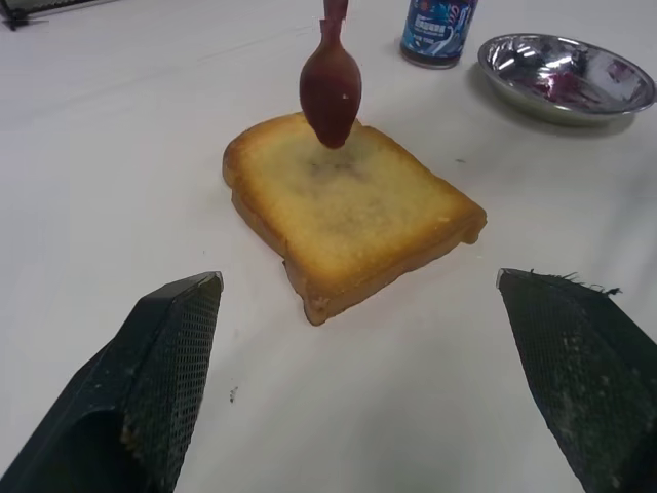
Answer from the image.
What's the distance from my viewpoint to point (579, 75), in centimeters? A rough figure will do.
Point (579, 75) sits about 36 cm away.

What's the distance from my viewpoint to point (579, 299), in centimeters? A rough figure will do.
Point (579, 299) sits about 7 cm away.

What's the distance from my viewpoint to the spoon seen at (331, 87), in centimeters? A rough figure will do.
The spoon seen at (331, 87) sits about 19 cm away.

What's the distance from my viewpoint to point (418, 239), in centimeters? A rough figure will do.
Point (418, 239) sits about 20 cm away.

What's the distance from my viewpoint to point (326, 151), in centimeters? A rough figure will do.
Point (326, 151) sits about 24 cm away.

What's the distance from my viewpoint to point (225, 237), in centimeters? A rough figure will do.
Point (225, 237) sits about 22 cm away.

